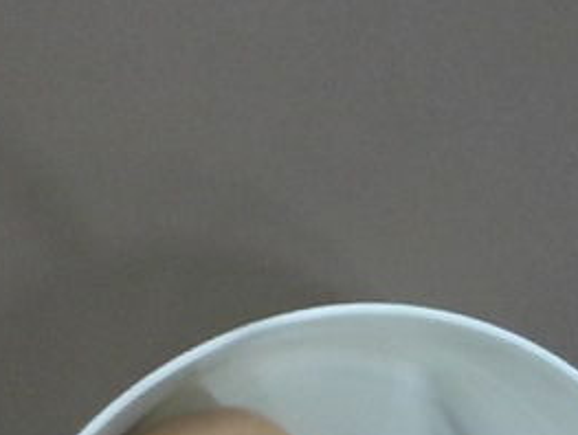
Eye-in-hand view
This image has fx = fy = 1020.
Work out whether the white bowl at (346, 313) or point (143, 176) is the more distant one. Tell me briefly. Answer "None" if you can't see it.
Point (143, 176) lies farther out.
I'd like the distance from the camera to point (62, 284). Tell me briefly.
Maybe 0.200 m.
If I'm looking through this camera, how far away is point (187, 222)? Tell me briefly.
Maybe 0.203 m.
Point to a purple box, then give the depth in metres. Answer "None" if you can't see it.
None
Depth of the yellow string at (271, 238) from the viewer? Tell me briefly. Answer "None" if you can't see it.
None
